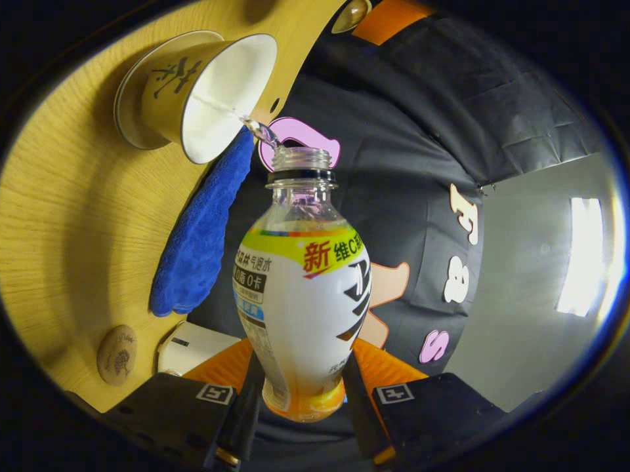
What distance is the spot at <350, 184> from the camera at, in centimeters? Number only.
79.9

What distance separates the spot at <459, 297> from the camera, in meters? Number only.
1.000

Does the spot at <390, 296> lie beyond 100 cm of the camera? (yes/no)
no

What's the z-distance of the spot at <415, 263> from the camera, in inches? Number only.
33.1

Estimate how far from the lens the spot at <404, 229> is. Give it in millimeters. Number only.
839

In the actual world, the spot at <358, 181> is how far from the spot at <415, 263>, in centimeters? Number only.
46.4

